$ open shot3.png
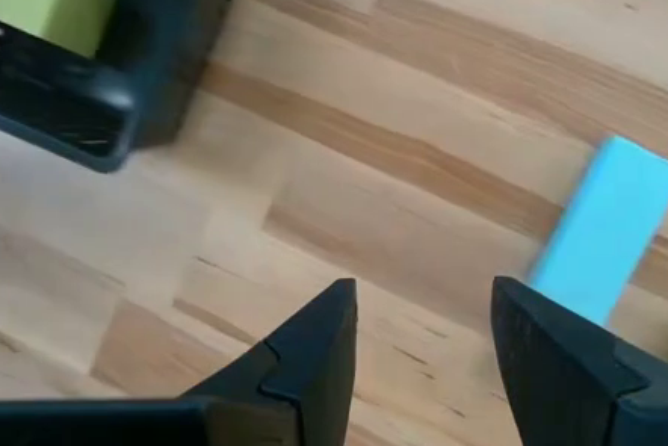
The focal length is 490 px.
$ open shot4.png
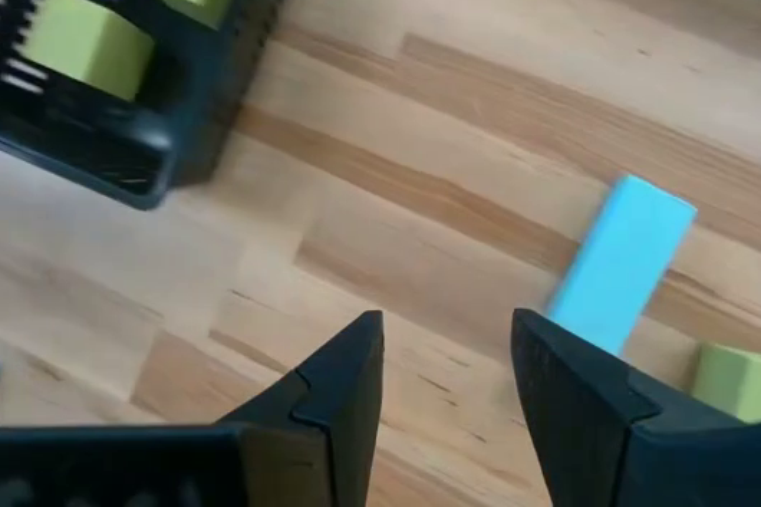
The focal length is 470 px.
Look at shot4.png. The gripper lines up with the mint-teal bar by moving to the right.
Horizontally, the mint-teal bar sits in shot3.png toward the right.
